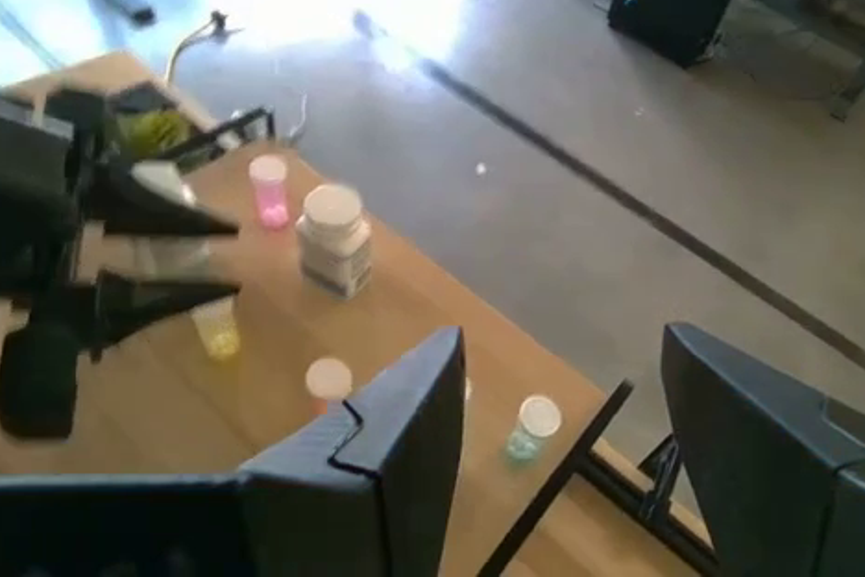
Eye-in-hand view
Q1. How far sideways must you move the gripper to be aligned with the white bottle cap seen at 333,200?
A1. Should be 14.0 centimeters to the left.

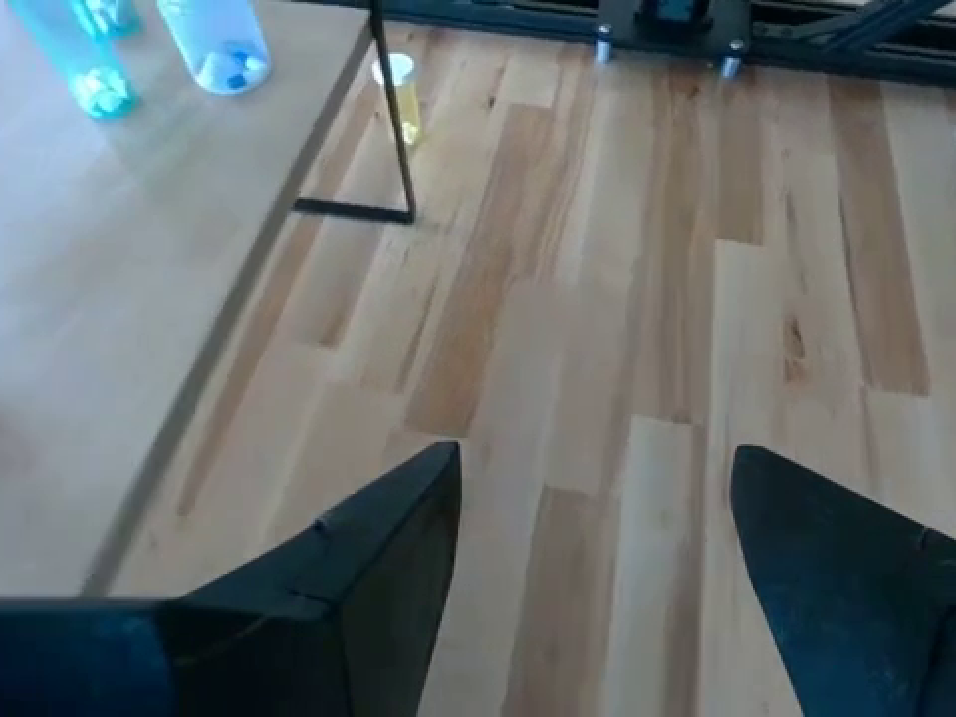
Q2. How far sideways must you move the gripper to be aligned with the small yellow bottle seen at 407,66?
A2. Should be 10.8 centimeters to the left.

